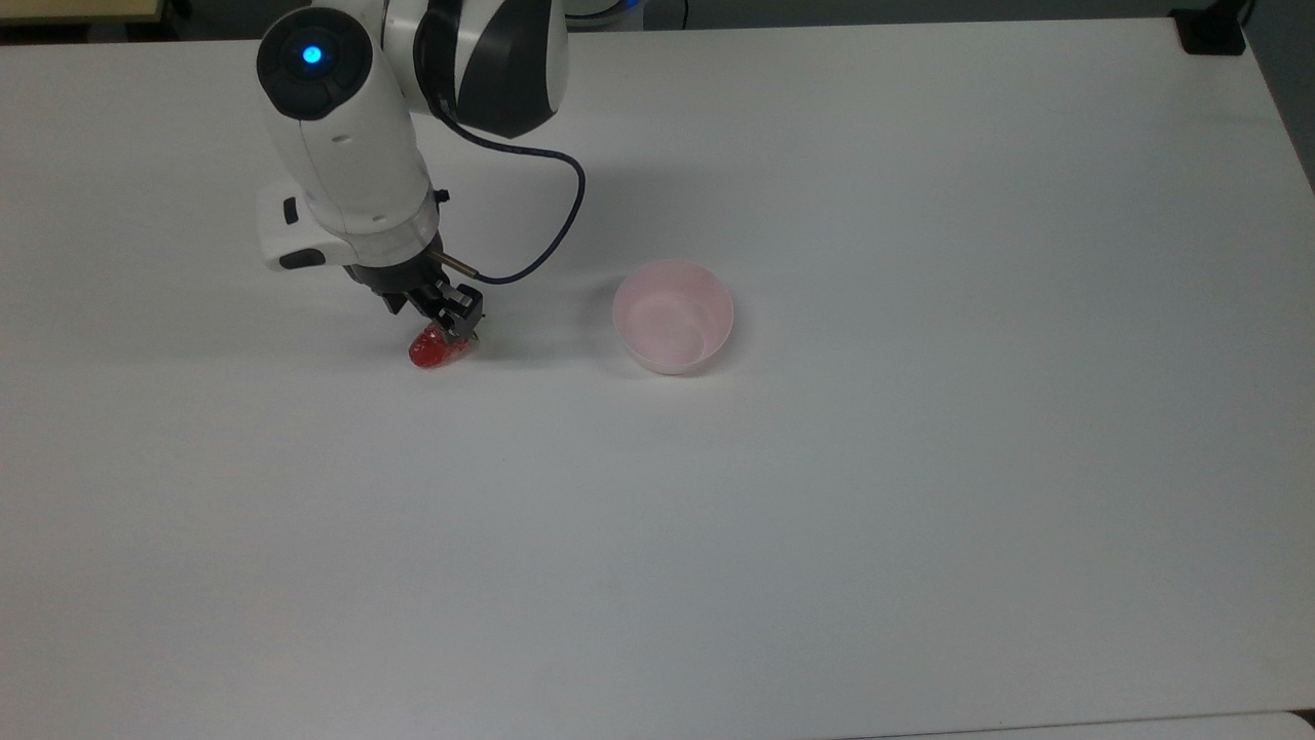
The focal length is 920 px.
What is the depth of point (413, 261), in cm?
70.1
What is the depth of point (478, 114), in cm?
62.2
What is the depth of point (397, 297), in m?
0.855
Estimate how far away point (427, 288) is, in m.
0.749
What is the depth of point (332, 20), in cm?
54.1
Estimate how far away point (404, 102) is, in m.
0.586
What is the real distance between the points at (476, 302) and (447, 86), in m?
0.205
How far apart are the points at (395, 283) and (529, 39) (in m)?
0.227
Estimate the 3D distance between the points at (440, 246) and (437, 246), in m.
0.009
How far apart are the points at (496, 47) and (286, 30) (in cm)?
12.6
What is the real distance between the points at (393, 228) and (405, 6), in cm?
14.6
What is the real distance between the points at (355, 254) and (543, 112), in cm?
17.3
